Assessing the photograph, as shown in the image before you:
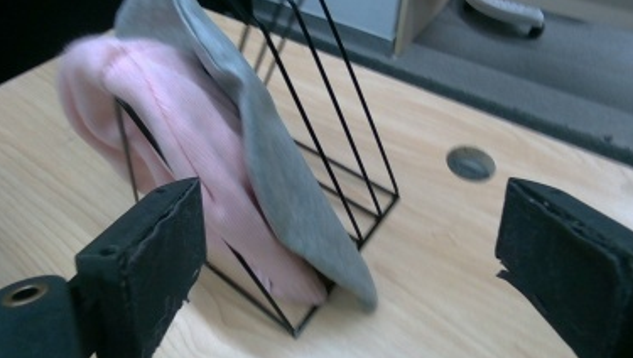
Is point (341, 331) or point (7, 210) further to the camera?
point (7, 210)

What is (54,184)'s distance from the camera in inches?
14.49

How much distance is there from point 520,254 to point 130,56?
17.1 cm

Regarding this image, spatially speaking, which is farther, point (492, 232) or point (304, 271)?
point (492, 232)

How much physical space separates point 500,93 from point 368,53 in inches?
21.37

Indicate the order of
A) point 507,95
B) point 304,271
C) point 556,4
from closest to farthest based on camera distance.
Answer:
point 304,271 → point 556,4 → point 507,95

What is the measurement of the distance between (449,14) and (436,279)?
5.713 feet

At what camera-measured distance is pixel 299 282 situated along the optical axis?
0.866ft

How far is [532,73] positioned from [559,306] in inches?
63.88

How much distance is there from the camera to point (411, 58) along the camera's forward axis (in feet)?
4.93

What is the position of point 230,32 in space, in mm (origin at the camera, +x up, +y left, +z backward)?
(219, 129, -546)

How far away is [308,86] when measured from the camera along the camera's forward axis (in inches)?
18.13

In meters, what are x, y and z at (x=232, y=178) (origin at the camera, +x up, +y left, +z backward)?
(0.000, 0.042, -0.183)

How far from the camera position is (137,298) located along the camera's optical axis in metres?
0.06

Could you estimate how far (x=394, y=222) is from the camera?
33.5 centimetres

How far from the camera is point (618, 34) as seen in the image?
157.5 cm

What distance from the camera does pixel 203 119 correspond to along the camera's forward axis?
0.17 metres

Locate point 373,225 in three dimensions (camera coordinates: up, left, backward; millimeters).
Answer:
(-42, -52, -332)

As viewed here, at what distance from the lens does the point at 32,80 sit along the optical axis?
1.569 feet

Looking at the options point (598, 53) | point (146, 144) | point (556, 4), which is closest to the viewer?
point (146, 144)

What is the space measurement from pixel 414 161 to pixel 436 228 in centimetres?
8.2

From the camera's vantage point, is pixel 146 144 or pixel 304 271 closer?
pixel 146 144

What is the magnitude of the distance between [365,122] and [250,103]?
0.26 m
